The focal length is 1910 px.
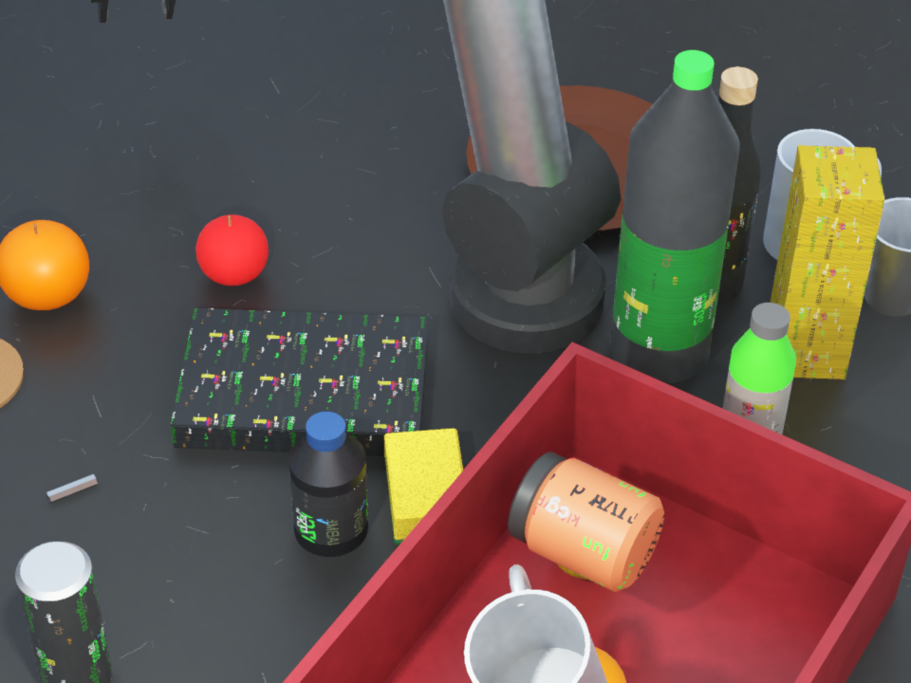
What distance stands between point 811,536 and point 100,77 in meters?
0.904

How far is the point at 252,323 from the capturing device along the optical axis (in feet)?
5.481

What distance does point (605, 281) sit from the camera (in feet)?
5.757

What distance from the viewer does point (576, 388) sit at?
5.064 ft

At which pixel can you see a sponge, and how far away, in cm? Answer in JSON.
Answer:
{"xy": [418, 473], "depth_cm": 153.8}

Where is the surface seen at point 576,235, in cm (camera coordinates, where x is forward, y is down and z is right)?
(162.5, -9.0, 10.3)

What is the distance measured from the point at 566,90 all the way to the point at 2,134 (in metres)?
0.564

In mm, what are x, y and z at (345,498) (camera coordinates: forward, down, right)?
(1477, 121, -85)

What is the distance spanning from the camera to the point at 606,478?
1412mm

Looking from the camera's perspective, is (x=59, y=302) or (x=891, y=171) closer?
(x=59, y=302)

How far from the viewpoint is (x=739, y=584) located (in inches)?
59.13

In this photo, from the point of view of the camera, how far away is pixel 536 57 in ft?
5.048

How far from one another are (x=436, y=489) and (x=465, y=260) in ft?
0.767

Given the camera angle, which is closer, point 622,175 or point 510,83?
point 510,83

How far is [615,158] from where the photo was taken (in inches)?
73.81

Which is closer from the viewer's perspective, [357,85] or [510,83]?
[510,83]

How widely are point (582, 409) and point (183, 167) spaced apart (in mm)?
530

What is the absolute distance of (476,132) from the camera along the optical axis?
62.37 inches
